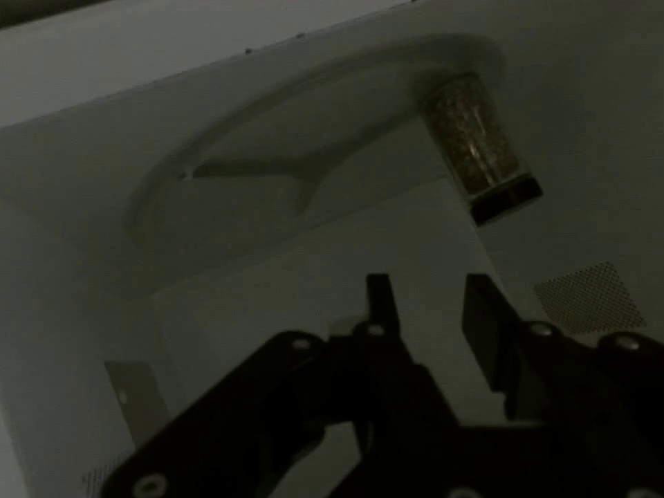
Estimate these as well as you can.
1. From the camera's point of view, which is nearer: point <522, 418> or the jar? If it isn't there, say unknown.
point <522, 418>
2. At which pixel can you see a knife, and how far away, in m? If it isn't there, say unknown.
unknown
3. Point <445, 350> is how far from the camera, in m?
0.53
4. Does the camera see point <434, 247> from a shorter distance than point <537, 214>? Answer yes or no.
no
